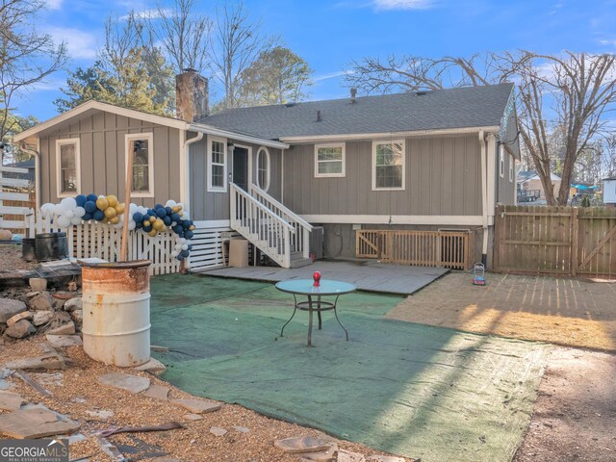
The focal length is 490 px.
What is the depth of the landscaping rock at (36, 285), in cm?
531.6
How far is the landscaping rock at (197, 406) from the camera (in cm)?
315.0
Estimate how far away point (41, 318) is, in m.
4.60
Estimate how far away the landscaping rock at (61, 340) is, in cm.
421.9
